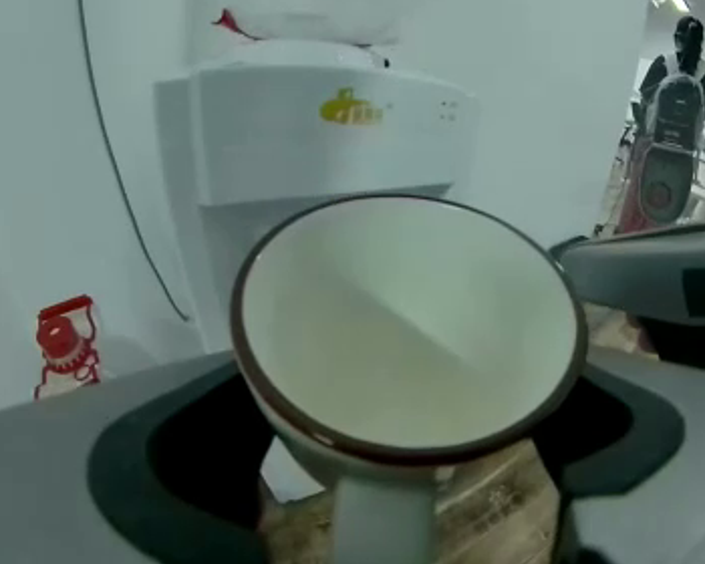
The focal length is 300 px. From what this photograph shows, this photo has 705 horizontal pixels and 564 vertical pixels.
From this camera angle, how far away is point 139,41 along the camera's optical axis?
0.277 metres

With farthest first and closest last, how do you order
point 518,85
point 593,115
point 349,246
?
point 593,115 > point 518,85 > point 349,246

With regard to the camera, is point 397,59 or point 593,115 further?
point 593,115

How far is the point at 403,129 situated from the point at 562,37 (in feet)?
2.553

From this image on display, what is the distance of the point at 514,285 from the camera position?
0.094 m

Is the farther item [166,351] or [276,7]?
[166,351]

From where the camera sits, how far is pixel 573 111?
0.696m

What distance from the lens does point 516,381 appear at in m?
0.075

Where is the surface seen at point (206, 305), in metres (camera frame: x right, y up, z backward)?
(-0.130, -0.025, -0.272)

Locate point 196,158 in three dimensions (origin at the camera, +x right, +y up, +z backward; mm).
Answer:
(-112, 80, -193)

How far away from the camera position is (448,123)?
24.4 cm

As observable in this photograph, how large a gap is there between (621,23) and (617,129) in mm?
462

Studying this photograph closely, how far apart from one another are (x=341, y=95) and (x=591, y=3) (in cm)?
99.3

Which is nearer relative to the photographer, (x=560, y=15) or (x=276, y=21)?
(x=276, y=21)

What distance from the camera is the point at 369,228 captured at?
10.5cm

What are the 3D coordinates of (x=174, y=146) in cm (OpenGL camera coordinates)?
(-12.5, 8.5, -18.2)

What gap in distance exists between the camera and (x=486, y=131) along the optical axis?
2.004 feet

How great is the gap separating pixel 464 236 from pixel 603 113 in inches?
49.03

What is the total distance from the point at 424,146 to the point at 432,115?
0.029 meters

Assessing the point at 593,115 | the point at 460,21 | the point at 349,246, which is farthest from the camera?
the point at 593,115

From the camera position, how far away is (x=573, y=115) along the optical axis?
2.322 feet

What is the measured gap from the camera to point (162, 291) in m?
0.516

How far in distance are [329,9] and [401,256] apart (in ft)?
0.797
